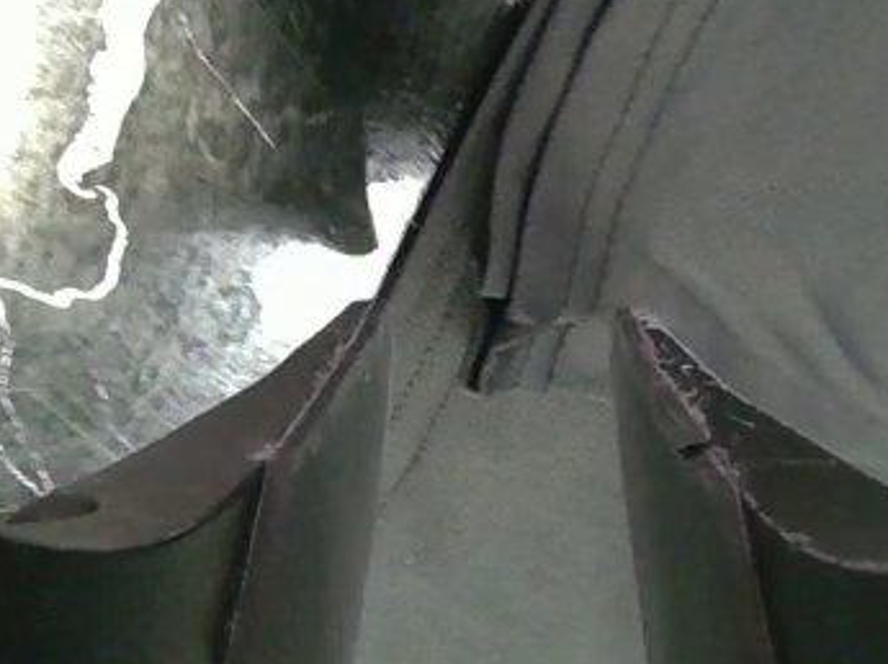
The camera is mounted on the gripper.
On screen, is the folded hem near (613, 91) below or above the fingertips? The folded hem near (613, 91) appears above the fingertips in the picture.
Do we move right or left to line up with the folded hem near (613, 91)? Right, as far as I can tell.
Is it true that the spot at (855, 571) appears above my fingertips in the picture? No.
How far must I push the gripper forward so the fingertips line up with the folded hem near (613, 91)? Roughly 3.2 centimeters ahead of the tips.
